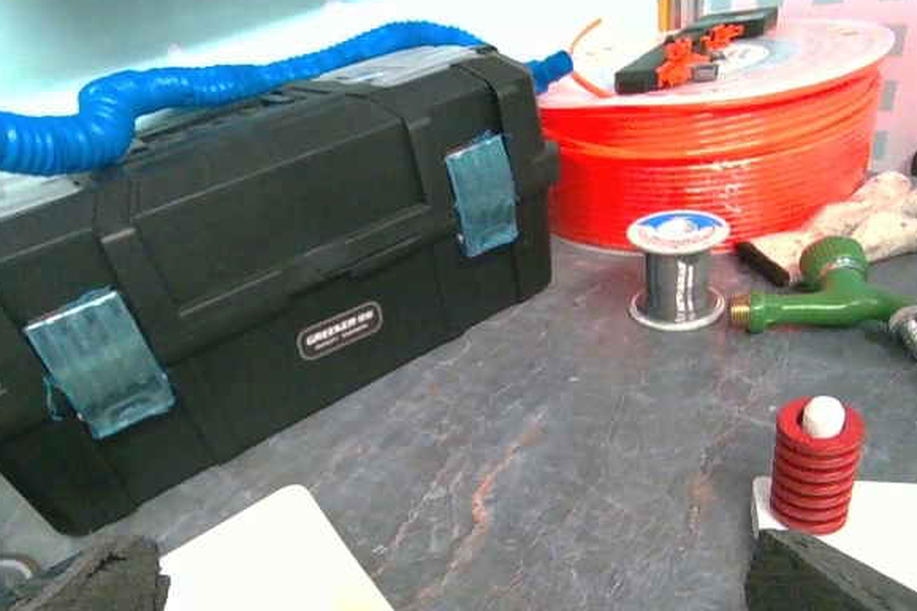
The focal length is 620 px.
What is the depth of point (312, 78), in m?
0.50
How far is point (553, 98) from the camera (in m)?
0.51
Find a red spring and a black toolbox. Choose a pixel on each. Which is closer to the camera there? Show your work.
Red spring: pixel (814, 474), depth: about 25.3 cm
Black toolbox: pixel (149, 314), depth: about 33.0 cm
Compare the depths: 25.3 < 33.0
Closer: red spring
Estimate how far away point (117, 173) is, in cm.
33.6
